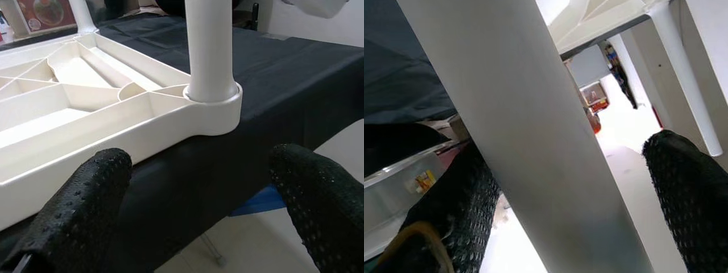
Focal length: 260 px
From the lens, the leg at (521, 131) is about 7.0 cm away.
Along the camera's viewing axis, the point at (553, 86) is 7.1 cm out.
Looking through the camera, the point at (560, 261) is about 7.9 cm away.
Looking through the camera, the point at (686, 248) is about 6.8 cm away.
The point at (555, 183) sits 7.3 cm from the camera.
